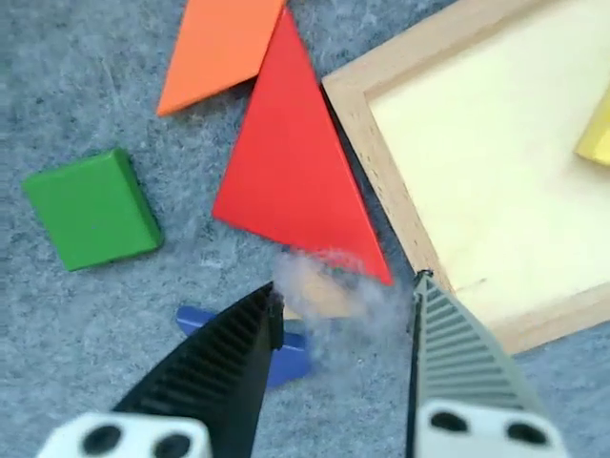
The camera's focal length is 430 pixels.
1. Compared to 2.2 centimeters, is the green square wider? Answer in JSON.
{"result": true}
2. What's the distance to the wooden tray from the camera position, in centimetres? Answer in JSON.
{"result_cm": 13.5}
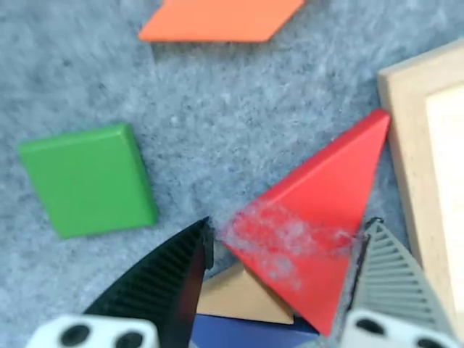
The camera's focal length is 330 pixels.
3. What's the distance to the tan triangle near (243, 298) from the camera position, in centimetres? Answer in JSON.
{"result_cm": 12.5}
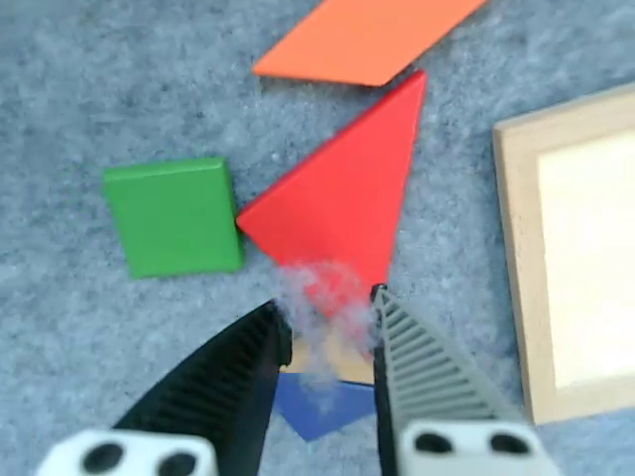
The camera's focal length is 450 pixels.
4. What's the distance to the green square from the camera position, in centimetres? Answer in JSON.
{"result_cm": 13.1}
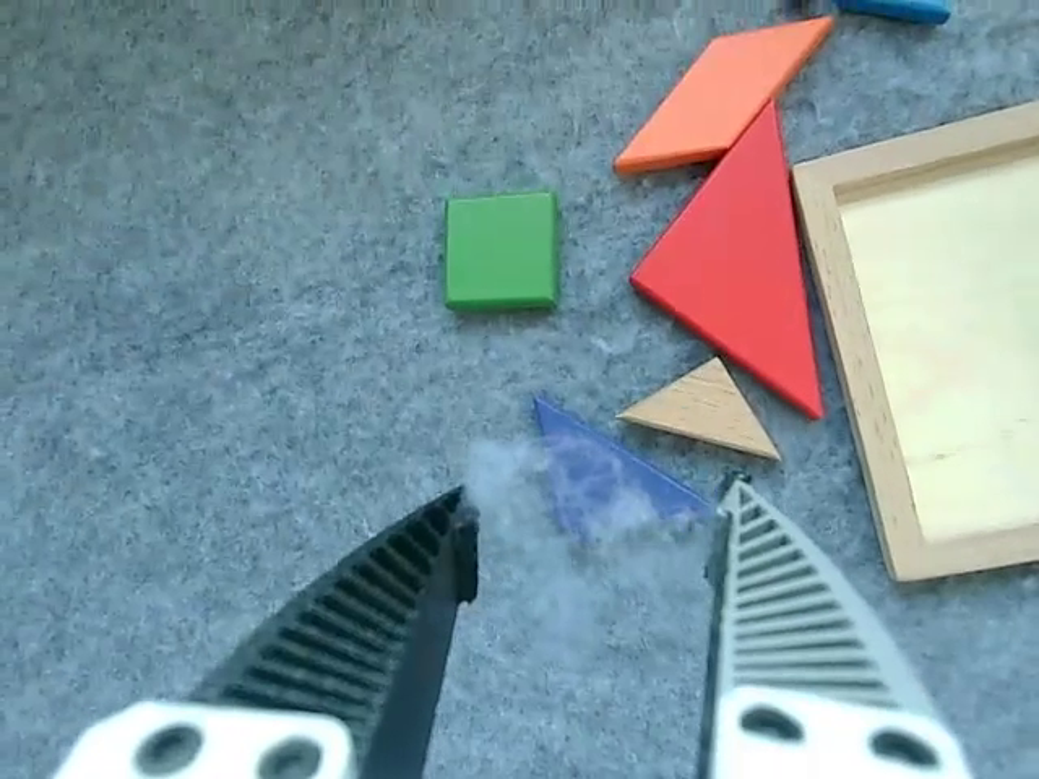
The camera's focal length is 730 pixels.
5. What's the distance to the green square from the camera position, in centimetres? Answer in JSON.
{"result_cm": 22.4}
